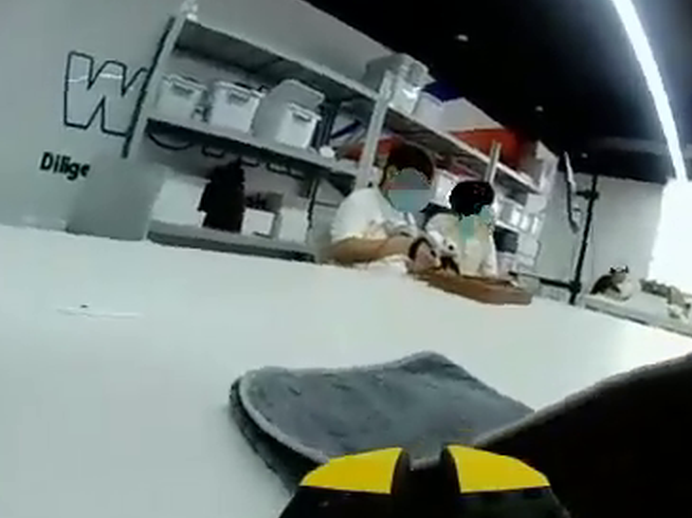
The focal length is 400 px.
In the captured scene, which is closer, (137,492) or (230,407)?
(137,492)

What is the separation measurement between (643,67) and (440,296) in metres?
2.75

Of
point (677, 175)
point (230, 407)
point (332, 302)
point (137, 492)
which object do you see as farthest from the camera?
point (677, 175)

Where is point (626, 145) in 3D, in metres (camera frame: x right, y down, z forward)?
(3.884, -1.692, 4.468)

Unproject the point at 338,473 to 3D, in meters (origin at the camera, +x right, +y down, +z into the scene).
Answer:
(-0.004, 0.052, 0.089)

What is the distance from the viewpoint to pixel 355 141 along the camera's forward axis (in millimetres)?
3091

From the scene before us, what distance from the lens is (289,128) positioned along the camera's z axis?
2262 millimetres

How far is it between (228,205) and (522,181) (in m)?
3.31

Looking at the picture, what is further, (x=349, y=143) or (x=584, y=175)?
(x=584, y=175)

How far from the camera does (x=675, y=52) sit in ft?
7.62

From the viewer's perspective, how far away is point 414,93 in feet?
9.63

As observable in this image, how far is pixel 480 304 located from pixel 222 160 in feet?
6.80

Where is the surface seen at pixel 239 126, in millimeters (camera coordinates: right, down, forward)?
(-612, -731, 2095)

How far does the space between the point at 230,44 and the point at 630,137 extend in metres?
4.98

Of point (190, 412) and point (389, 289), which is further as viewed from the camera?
point (389, 289)

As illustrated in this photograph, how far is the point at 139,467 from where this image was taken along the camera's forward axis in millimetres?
189

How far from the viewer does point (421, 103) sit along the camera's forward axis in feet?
10.05

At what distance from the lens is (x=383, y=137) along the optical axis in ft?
11.02

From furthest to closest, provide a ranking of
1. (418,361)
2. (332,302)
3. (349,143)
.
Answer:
1. (349,143)
2. (332,302)
3. (418,361)

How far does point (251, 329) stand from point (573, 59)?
13.342 feet

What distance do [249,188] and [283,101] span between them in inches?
31.80

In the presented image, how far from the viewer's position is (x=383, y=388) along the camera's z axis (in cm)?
34.5

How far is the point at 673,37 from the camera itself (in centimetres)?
215.2
